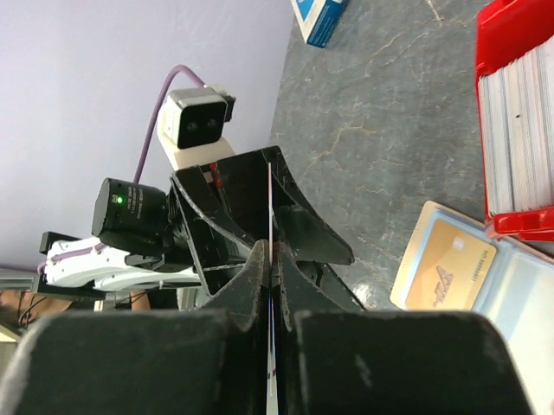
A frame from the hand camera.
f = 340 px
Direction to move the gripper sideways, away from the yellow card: left.
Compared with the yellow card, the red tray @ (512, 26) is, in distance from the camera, closer.
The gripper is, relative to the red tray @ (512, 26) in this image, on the left.
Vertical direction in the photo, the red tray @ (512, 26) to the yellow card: down.
